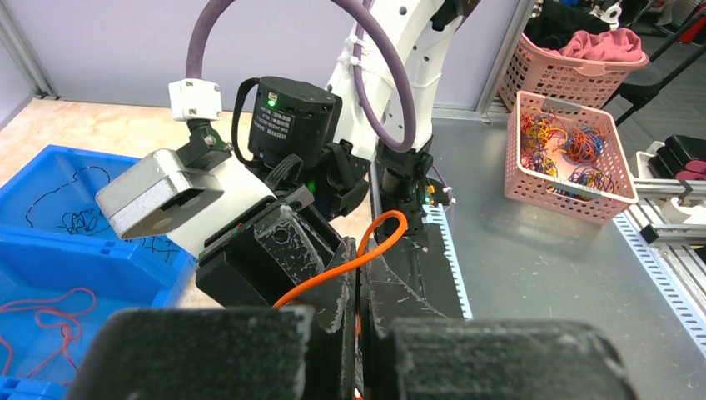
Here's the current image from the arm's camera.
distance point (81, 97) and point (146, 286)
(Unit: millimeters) roughly 647mm
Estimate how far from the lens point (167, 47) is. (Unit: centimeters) roughly 76.0cm
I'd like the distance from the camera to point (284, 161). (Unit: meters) roughly 0.253m
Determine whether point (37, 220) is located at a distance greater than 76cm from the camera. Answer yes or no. no
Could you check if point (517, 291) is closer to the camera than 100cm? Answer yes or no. yes
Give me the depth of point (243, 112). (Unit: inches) roughly 31.7in
